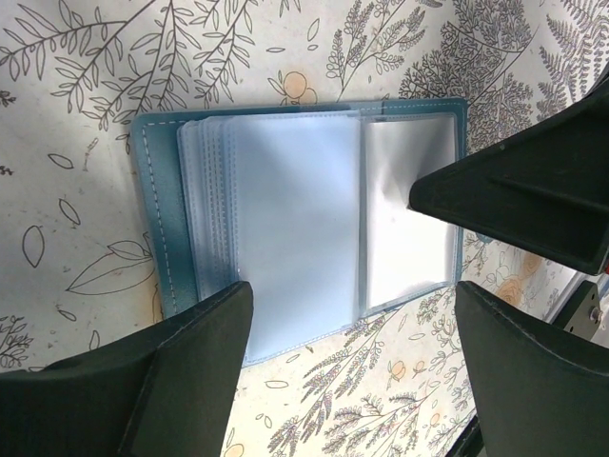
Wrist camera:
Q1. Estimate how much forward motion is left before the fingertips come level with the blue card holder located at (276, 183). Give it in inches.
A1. 1.2 inches.

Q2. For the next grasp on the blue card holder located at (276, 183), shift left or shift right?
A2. Left.

